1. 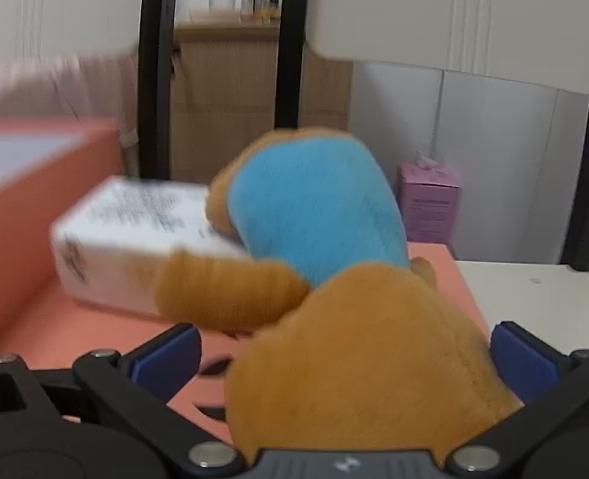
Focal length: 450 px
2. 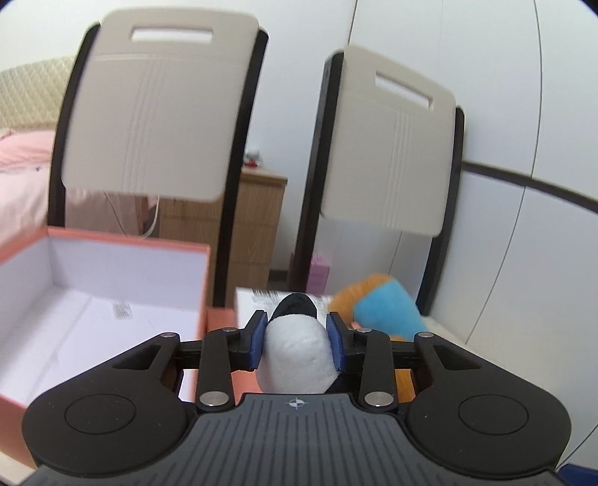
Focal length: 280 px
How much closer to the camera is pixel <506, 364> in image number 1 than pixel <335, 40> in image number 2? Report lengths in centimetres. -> 98.9 cm
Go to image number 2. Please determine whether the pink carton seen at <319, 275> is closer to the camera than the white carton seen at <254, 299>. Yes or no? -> No
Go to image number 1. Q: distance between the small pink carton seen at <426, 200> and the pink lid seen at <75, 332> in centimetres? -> 90.7 cm
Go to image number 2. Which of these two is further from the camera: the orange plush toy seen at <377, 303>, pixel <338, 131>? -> Pixel <338, 131>
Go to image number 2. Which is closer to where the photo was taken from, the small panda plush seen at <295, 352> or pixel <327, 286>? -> The small panda plush seen at <295, 352>
